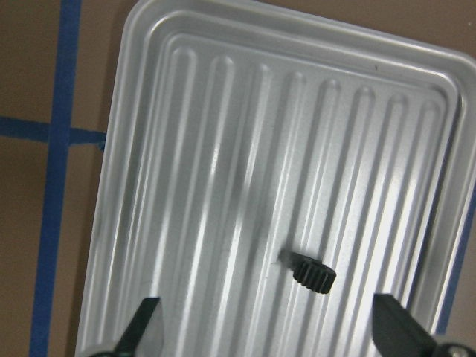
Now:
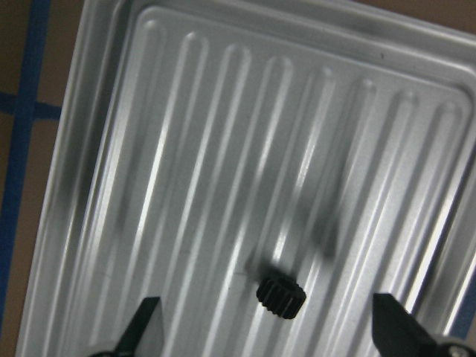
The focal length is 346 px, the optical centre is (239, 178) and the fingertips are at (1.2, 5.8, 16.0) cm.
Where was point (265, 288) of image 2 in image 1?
[303, 270]
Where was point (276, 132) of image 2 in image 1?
[297, 138]
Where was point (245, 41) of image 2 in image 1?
[265, 61]
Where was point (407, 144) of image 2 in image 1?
[401, 138]
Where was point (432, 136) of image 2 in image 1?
[419, 130]
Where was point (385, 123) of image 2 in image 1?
[383, 122]
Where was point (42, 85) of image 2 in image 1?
[76, 111]
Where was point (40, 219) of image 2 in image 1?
[90, 238]
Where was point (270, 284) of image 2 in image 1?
[306, 266]
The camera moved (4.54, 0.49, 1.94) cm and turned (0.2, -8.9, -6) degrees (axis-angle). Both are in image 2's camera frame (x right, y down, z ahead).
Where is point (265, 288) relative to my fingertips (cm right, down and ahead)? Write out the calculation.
Same point in image 1: (303, 270)
Lens distortion: small
Without the rotation = (303, 270) rotated by (-0.2, 8.9, 6) degrees = (350, 284)
Shift in x = 350 - 265 = 85 px
Pixels from centre = 350 - 239 = 111 px
Depth = (focal length * move right - pixels from centre * move ahead) / shift = (346 * 4.54 - 111 * 1.94) / 85 = (1570.84 - 215.34) / 85 = 1355.5 / 85 = 15.9 cm
Right of the camera = (x - centre x) * depth / focal length = (265 - 239) * 15.9 / 346 = 1.2 cm
Down from the camera = (y - centre y) * depth / focal length = (288 - 178) * 15.9 / 346 = 5.1 cm
Offset = (right, down, depth) - fingertips = (1.2, 5.1, 15.9) - (1.2, 5.8, 16.0) = (0.0, -0.7, -0.1) cm
If I closed now, would that point be between the fingertips? yes
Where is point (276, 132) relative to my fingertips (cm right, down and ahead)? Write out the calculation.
Same point in image 1: (297, 138)
Lens distortion: small
Without the rotation = (297, 138) rotated by (-0.2, 8.9, 6) degrees = (358, 147)
Shift in x = 358 - 276 = 82 px
Pixels from centre = 358 - 239 = 119 px
Depth = (focal length * move right - pixels from centre * move ahead) / shift = (346 * 4.54 - 119 * 1.94) / 82 = (1570.84 - 230.86) / 82 = 1339.98 / 82 = 16.3 cm
Right of the camera = (x - centre x) * depth / focal length = (276 - 239) * 16.3 / 346 = 1.7 cm
Down from the camera = (y - centre y) * depth / focal length = (132 - 178) * 16.3 / 346 = -2.2 cm
Offset = (right, down, depth) - fingertips = (1.7, -2.2, 16.3) - (1.2, 5.8, 16.0) = (0.5, -8.0, 0.3) cm
If I closed now, would that point be between the fingertips? no
